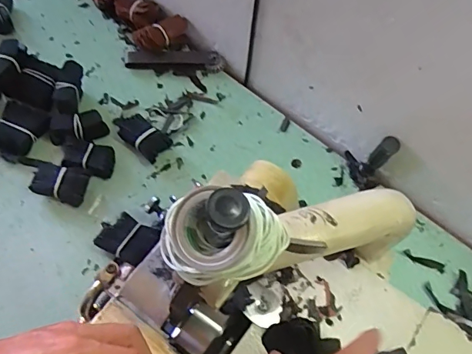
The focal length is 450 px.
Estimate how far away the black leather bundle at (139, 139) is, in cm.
63.7
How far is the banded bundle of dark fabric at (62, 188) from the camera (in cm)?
60.3
